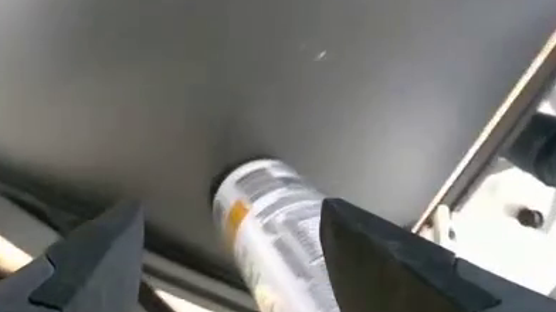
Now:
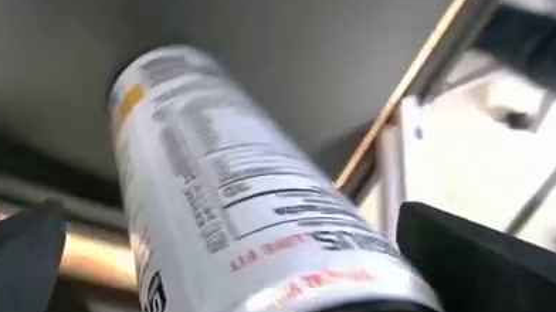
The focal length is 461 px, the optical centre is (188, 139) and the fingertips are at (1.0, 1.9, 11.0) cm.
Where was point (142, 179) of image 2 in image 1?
[270, 280]
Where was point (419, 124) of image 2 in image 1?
[451, 224]
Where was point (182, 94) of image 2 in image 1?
[280, 208]
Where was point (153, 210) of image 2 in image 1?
[287, 303]
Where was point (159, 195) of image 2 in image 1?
[288, 291]
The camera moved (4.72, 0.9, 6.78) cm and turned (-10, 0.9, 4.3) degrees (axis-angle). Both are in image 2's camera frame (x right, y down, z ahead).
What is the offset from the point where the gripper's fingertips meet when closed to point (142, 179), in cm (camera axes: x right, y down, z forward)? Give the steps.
Same point in image 1: (270, 280)
Lens distortion: small
With the camera's turn undone = (270, 280) rotated by (10, -0.9, -4.3) degrees = (267, 190)
Disparity in x = 267 - 142 = 125 px
Pixels from centre = 267 - 188 = 79 px
Depth = (focal length · move right - pixels from centre · move ahead) / disparity = (461 · 4.72 - 79 · 6.78) / 125 = (2175.92 - 535.62) / 125 = 1640.3 / 125 = 13.1 cm
Right of the camera = (x - centre x) · depth / focal length = (142 - 188) · 13.1 / 461 = -1.3 cm
Down from the camera = (y - centre y) · depth / focal length = (179 - 139) · 13.1 / 461 = 1.1 cm
From the fingertips = (right, down, depth) - fingertips = (-1.3, 1.1, 13.1) - (1.0, 1.9, 11.0) = (-2.3, -0.8, 2.1) cm
Between the fingers? no
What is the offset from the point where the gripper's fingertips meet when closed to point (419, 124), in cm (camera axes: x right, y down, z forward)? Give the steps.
Same point in image 1: (451, 224)
Lens distortion: too large to triangulate
Estimated depth ≈ 25.6 cm
Right of the camera = (x - centre x) · depth / focal length = (419 - 188) · 25.6 / 461 = 12.8 cm
Down from the camera = (y - centre y) · depth / focal length = (124 - 139) · 25.6 / 461 = -0.8 cm
From the fingertips = (right, down, depth) - fingertips = (12.8, -0.8, 25.6) - (1.0, 1.9, 11.0) = (11.8, -2.7, 14.6) cm
Between the fingers? no
